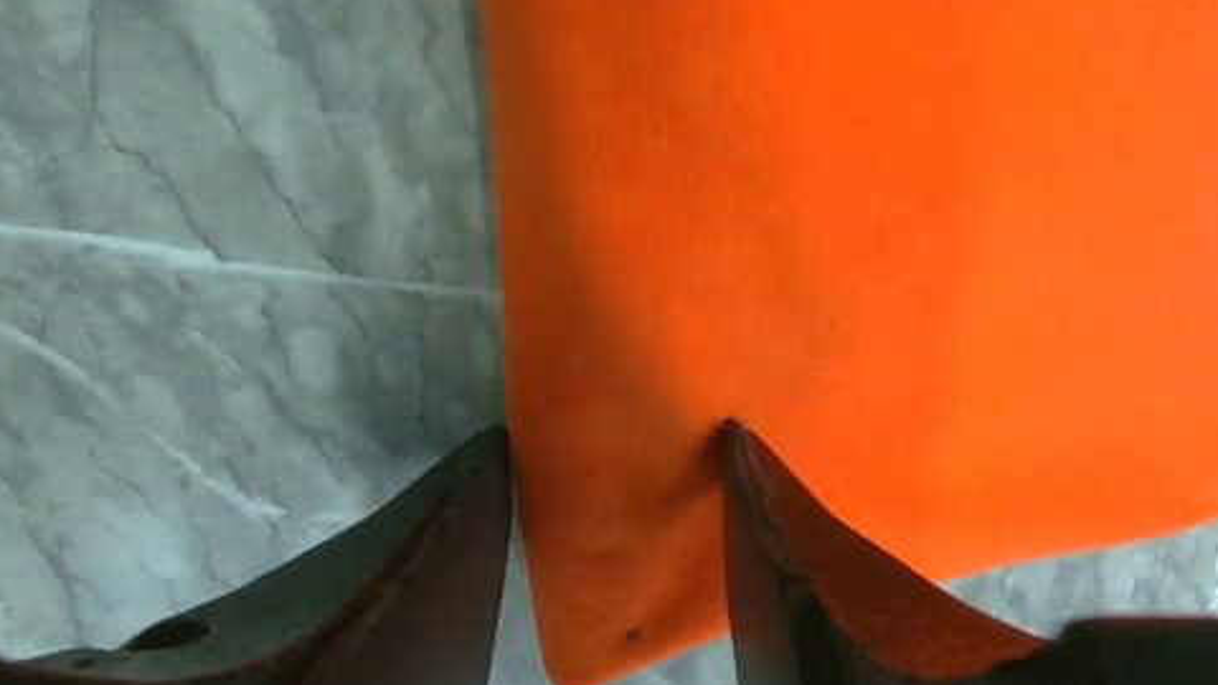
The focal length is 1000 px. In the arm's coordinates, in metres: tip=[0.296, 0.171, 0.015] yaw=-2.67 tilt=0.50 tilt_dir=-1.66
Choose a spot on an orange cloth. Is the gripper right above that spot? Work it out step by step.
Orange cloth: pixel (968, 82)
Where the gripper would land: (611, 453)
Offset right in the image ≈ 0.049 m
Offset up in the image ≈ 0.054 m
Image right, in the arm's axes = (cos(yaw), sin(yaw)) = (cos(-2.67), sin(-2.67)) = (-0.891, -0.454)
Image up, in the arm's axes = (-sin(yaw), cos(yaw)) = (0.454, -0.891)
Move = offset right × image right + offset up × image up = 0.049 × (-0.891, -0.454) + 0.054 × (0.454, -0.891) = (-0.019, -0.070) m
Goal = tip + move = (0.296, 0.171) + (-0.019, -0.070) = (0.277, 0.101) m
Length of the move = √((-0.019)² + (-0.070)²) = 0.073 m
Lined up (within 0.02 m)? 0.073 ≥ 0.02, so no
